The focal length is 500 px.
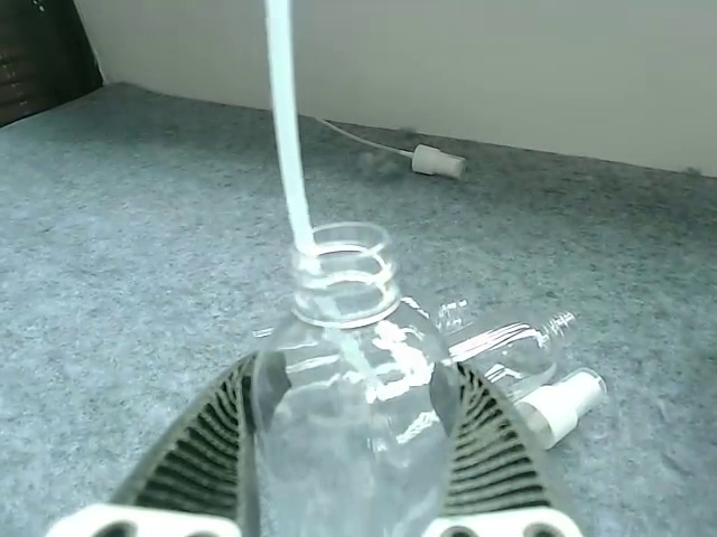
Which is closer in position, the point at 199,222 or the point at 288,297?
the point at 288,297

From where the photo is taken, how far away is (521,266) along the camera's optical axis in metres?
0.32

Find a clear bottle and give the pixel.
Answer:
[342, 382]

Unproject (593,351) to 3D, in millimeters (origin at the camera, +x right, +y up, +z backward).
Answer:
(116, -43, -264)

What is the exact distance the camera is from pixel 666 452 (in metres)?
0.22

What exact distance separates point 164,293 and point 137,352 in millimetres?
51

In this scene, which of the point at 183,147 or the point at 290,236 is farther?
the point at 183,147

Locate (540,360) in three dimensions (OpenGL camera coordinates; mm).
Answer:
(87, -47, -262)

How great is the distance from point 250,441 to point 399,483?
3.1 centimetres

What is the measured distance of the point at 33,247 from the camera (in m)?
0.38

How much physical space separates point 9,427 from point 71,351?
2.03 inches

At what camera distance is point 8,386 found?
0.28m

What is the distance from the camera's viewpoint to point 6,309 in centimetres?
32.6

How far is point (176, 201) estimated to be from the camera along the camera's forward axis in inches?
16.65

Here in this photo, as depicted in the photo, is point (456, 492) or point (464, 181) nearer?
point (456, 492)

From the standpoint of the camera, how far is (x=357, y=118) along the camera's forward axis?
20.51 inches

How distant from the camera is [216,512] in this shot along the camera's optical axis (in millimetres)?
81

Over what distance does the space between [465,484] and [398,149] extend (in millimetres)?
411
